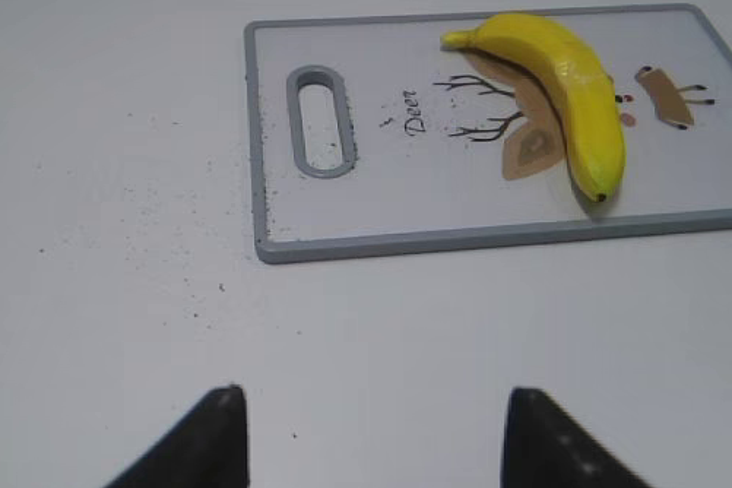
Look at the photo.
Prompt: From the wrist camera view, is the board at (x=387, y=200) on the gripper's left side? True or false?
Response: false

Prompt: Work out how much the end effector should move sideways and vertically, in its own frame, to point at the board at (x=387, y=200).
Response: 0.5 inches to the right, then 2.1 inches down

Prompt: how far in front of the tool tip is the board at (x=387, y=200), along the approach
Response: 12.8 inches

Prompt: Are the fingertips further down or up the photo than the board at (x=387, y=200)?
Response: down

